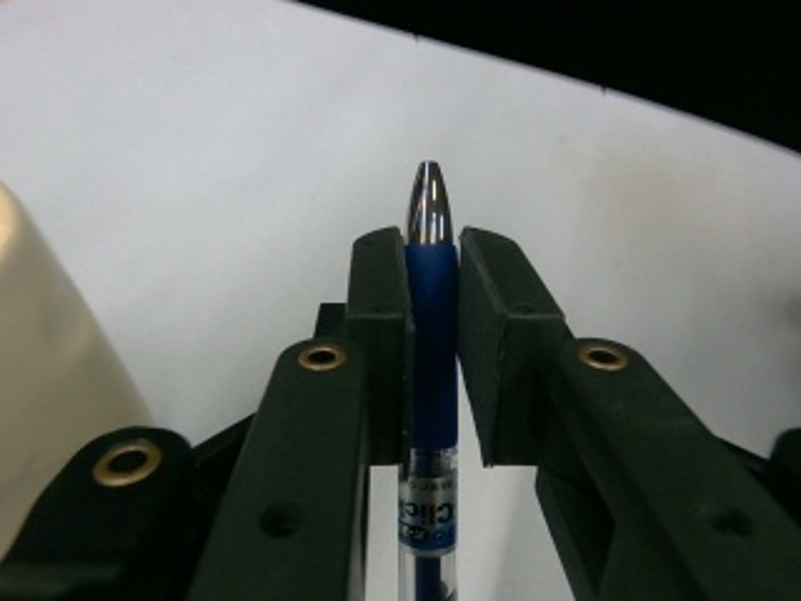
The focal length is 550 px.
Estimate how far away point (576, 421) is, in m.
0.069
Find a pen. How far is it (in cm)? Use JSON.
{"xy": [426, 507], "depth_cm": 9.8}
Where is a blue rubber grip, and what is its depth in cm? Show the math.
Pixel: (431, 259)
Opposite edges: (431, 246), (431, 449)
Apparent size = 449 − 246 = 203 px
Actual size ≈ 3.7 cm
Depth = focal length × actual size / apparent size = 550 × 3.7 / 203 = 10.0 cm
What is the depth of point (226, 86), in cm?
31.0
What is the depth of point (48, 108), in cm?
28.7
